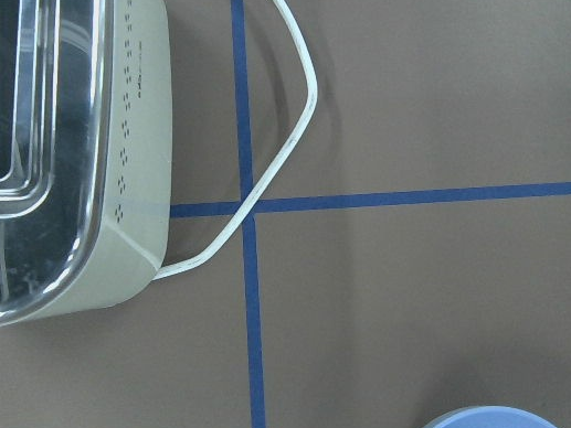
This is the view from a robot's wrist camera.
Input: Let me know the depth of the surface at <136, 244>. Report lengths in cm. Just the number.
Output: 28.4
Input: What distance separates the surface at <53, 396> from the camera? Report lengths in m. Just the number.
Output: 0.368
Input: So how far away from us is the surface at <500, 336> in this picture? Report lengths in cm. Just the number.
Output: 38.4
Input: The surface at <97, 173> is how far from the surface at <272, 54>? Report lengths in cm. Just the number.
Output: 23.4
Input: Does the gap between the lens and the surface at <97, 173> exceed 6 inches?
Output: yes
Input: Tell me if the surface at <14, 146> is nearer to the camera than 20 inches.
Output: yes
